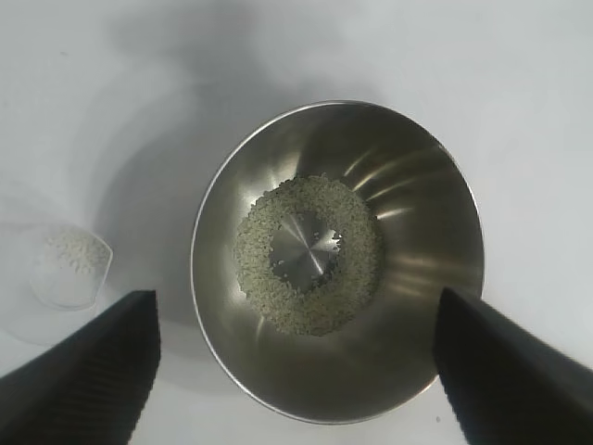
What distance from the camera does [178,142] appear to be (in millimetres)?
381

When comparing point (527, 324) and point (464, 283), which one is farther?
point (527, 324)

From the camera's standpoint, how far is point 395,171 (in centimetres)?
37.0

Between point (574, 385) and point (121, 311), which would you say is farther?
point (121, 311)

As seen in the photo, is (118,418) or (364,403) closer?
(118,418)

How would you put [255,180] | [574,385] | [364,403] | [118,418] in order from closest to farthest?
[574,385]
[118,418]
[364,403]
[255,180]

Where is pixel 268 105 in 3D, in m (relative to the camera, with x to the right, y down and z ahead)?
(-0.029, -0.089, 0.405)

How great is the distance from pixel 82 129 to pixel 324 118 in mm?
181

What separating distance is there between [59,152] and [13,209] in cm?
5.1

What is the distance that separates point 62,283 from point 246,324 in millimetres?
137

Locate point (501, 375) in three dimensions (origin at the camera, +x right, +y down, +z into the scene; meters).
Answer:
(0.037, 0.031, 0.089)

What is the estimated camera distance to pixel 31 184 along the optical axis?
34.6 cm

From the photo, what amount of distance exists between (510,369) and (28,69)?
37.6cm

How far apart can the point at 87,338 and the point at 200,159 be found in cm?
30.2

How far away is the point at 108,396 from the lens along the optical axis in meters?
0.094

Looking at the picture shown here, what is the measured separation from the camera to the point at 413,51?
44.0 cm

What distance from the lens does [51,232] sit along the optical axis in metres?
0.348

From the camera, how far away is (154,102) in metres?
0.376

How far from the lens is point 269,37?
0.407 metres

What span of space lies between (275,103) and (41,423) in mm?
358

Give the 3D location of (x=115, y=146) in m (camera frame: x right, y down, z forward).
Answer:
(-0.142, -0.049, 0.366)

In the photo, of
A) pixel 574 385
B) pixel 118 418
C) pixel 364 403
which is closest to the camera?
pixel 574 385

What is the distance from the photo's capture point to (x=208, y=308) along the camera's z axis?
318 mm
